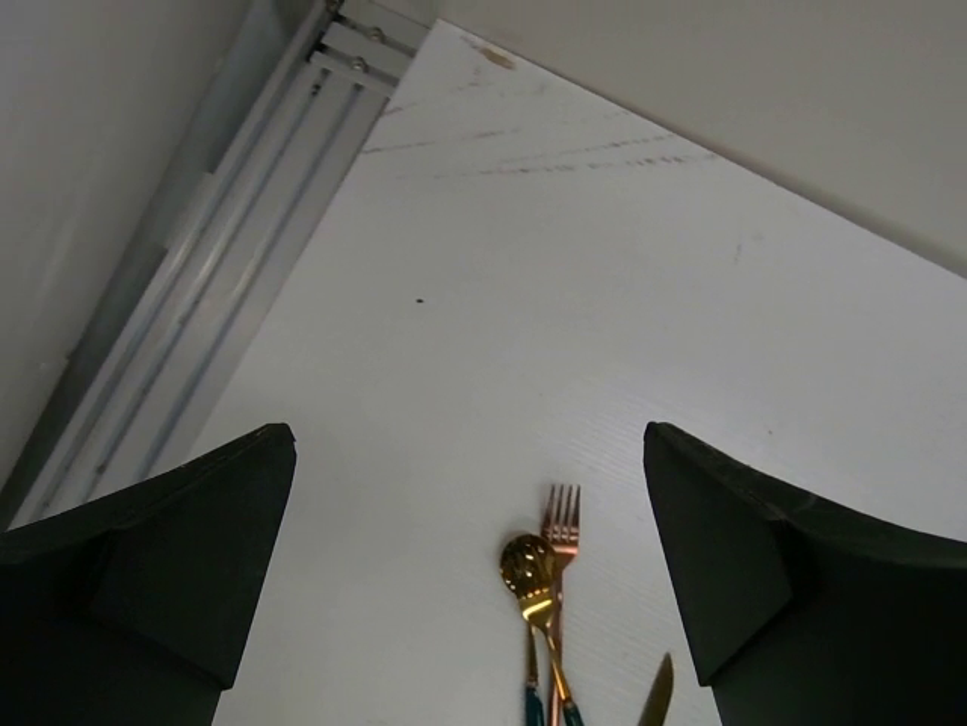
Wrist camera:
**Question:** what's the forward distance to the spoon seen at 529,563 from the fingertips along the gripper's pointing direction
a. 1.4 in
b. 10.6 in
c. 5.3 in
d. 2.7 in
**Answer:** d

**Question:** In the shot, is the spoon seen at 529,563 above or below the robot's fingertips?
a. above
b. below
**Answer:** b

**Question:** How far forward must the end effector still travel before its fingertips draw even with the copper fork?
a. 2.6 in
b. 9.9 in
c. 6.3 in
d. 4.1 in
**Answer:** d

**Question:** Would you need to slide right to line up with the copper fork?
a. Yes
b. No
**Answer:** a

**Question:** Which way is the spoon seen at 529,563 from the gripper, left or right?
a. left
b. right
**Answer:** b

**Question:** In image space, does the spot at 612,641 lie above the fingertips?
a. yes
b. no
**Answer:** b

